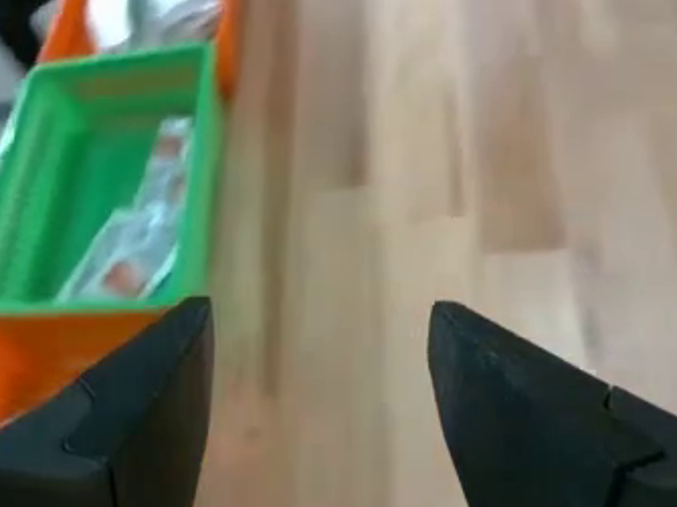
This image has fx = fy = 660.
Is the separation between pixel (203, 310) and the camera under 0.06m?
Answer:
no
Depth reading at pixel (647, 332)? Give it in metres. Digits only.
Answer:
0.288
distance camera pixel (518, 245)
Give it in metres. Digits only.
Answer:
0.317
Pixel (550, 49) — depth? Give it in metres. Digits only.
Answer:
0.368
Is pixel (544, 245) less than 0.16m out from the lens?
Answer:
no
What's the length of the vector from pixel (518, 245) to pixel (231, 273)? Give it in metres. Digits only.
Answer:
0.141
